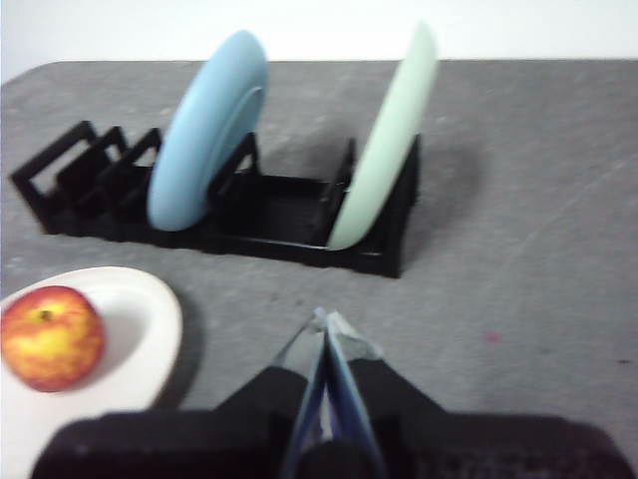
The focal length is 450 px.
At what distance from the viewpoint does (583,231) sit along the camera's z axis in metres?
0.417

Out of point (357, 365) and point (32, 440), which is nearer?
point (357, 365)

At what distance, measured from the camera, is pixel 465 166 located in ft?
1.678

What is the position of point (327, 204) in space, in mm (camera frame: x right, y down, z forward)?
(0, -31, 400)

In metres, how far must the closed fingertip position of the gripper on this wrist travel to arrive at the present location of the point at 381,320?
0.244

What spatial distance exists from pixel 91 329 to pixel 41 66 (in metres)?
0.837

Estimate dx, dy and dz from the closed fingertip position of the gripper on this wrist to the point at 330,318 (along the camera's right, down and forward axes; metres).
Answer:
(0.001, -0.004, -0.010)

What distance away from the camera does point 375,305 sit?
1.252 ft

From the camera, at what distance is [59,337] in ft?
1.031

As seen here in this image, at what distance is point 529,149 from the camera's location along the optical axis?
1.710ft

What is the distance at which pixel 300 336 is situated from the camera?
0.112 metres

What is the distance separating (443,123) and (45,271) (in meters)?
0.491

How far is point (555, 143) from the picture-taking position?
1.718ft

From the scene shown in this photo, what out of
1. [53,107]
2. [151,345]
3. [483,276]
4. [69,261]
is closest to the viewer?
[151,345]

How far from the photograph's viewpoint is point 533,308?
14.21 inches

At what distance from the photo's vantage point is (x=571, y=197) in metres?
0.453

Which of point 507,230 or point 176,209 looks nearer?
point 176,209

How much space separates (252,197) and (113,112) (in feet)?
1.212

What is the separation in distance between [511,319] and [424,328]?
0.226 ft

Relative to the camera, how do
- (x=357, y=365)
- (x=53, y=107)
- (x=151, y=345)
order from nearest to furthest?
(x=357, y=365) < (x=151, y=345) < (x=53, y=107)

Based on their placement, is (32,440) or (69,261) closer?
(32,440)

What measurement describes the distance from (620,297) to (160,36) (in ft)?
2.747

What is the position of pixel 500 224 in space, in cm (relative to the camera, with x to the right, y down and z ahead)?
(16.8, -1.4, 43.7)

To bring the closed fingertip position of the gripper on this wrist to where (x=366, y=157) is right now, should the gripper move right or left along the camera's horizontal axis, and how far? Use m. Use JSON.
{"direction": "right", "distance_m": 0.026}

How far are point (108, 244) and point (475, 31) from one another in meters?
0.600

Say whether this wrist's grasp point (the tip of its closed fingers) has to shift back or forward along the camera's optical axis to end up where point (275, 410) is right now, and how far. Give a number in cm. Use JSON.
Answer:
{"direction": "back", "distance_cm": 5.4}

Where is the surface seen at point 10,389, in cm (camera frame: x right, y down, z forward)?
(-24.7, 11.8, 35.1)
